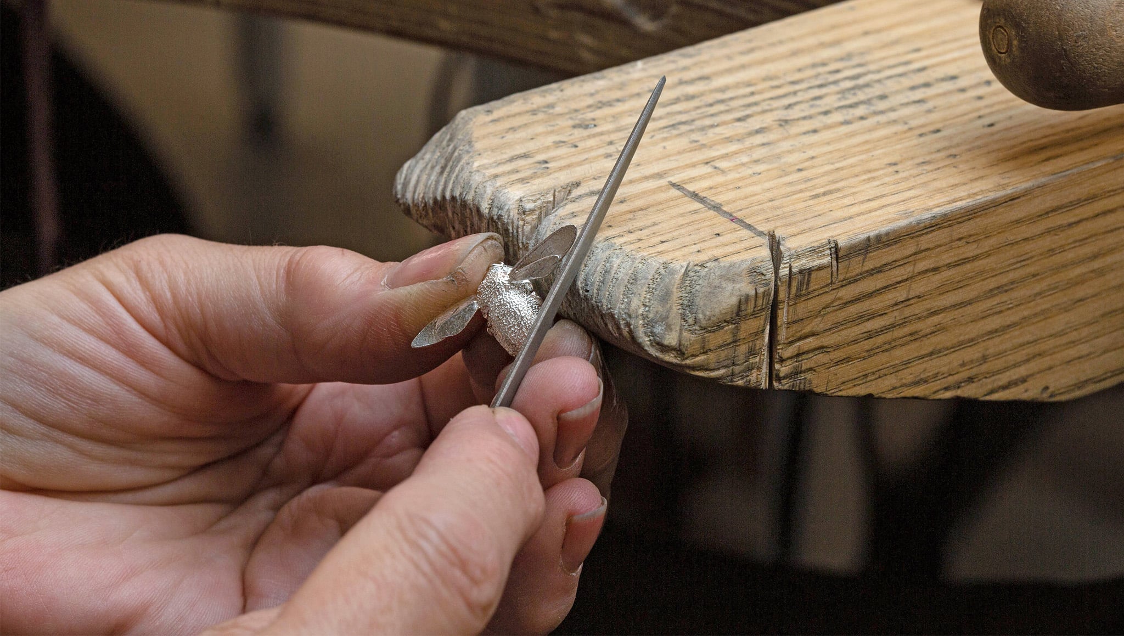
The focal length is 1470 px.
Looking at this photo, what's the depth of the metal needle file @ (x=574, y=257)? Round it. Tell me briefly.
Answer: The metal needle file @ (x=574, y=257) has a depth from the camera of 25 centimeters.
